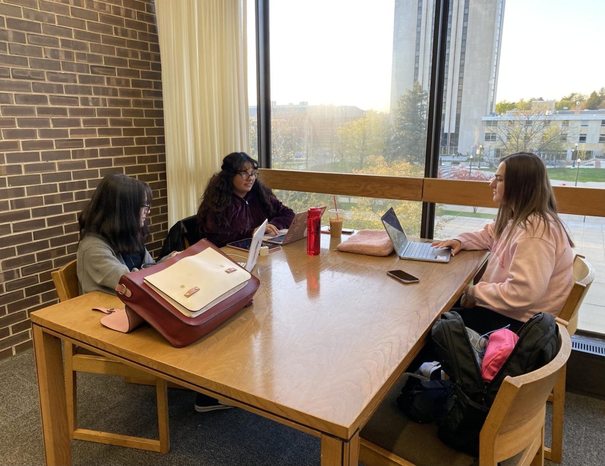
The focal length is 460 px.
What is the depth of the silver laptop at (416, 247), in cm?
210.4
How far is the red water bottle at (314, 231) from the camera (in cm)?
202.3
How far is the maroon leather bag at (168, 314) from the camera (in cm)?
117.5
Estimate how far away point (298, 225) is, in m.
2.285
